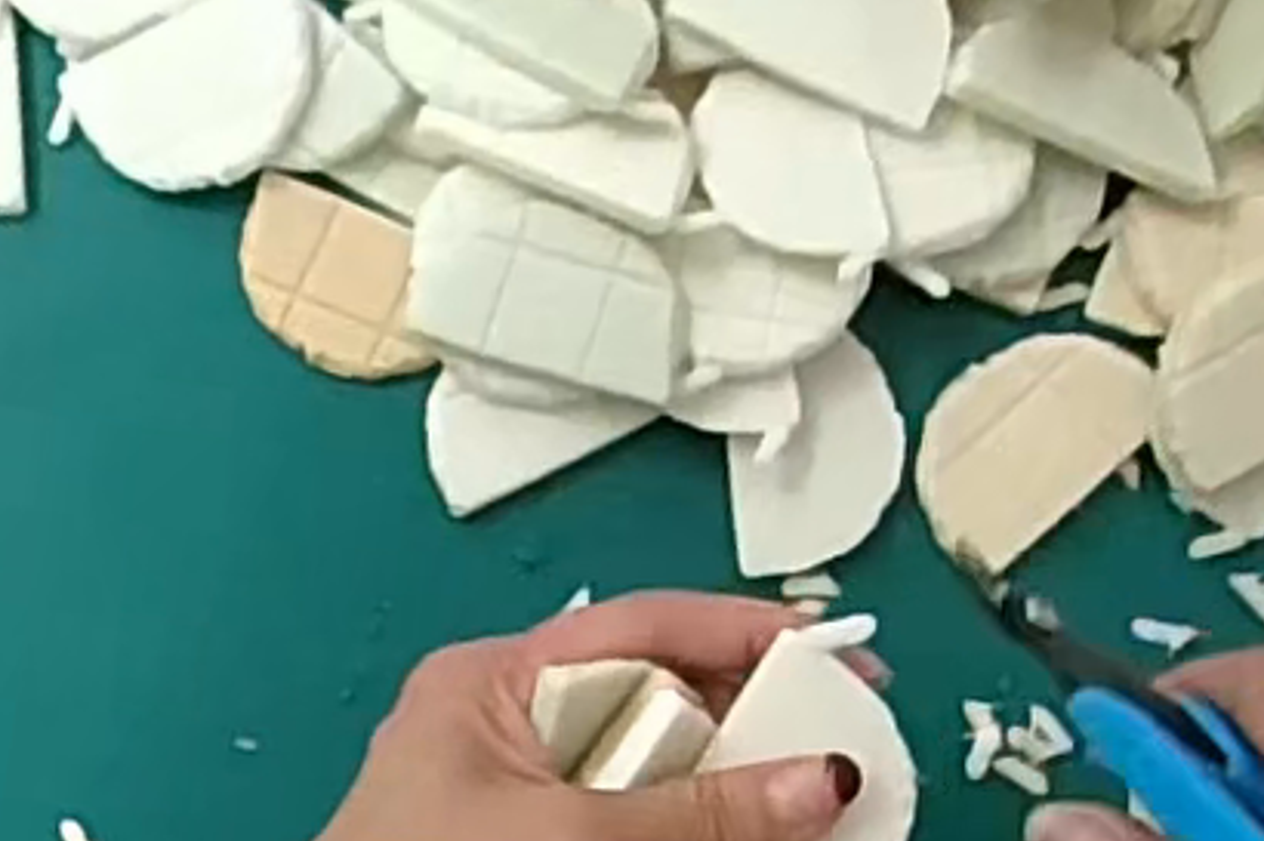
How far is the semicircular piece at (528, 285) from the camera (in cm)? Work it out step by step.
Edges: (412, 245), (682, 325)
Real size ~ 7.1 cm
Size in pixels = sqrt((682 - 412)**2 + (325 - 245)**2) = 282 px
Focal length ~ 1790 px
Depth = focal length * real size / size in pixels = 1790 * 7.1 / 282 = 45.1 cm
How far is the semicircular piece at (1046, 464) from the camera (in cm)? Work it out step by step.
Edges: (938, 542), (1141, 358)
Real size ~ 6.9 cm
Size in pixels = sqrt((1141 - 938)**2 + (542 - 358)**2) = 274 px
Depth = focal length * real size / size in pixels = 1790 * 6.9 / 274 = 45.1 cm
